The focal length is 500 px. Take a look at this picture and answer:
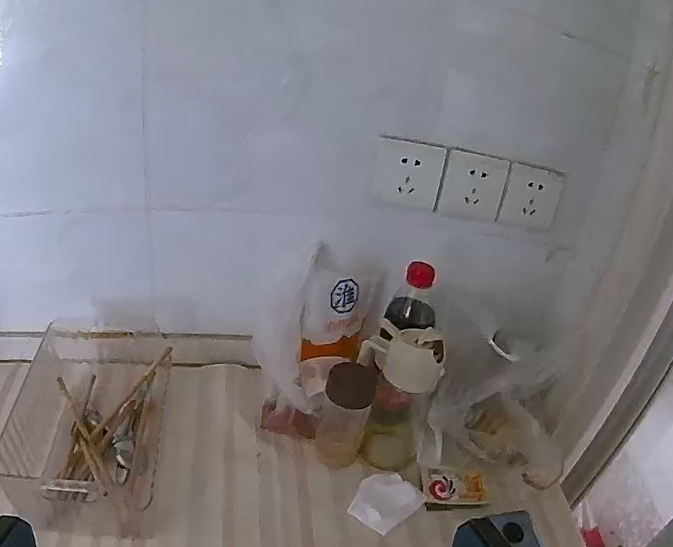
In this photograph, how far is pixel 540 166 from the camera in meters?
0.619

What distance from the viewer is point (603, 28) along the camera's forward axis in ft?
1.749

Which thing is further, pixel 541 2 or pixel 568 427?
pixel 568 427

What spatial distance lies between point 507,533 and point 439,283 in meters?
0.339

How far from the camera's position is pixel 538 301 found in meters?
0.732

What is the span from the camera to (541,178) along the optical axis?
2.048 feet

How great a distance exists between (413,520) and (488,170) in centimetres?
43.0

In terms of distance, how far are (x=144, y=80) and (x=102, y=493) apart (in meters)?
0.428

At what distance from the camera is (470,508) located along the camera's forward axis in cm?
54.7

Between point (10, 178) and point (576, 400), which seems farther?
point (576, 400)

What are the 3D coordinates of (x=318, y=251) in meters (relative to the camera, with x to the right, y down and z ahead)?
(-0.022, -0.027, 0.624)

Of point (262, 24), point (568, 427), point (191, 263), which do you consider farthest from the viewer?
point (568, 427)

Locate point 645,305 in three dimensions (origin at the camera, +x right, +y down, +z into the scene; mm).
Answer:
(417, 18, 582)

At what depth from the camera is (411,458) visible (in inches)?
23.18

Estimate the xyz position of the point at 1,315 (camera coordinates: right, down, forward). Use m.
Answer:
(-0.471, 0.041, 0.598)

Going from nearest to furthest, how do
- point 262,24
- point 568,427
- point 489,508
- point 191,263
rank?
point 262,24 < point 489,508 < point 191,263 < point 568,427

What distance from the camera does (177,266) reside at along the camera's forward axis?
0.617m

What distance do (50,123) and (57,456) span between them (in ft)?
1.299

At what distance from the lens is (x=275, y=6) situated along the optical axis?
48.1 centimetres

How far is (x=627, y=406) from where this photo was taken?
60.1 cm

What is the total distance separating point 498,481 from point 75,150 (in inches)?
25.73

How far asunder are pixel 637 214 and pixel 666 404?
24.6 centimetres

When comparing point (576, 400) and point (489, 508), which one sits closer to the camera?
point (489, 508)
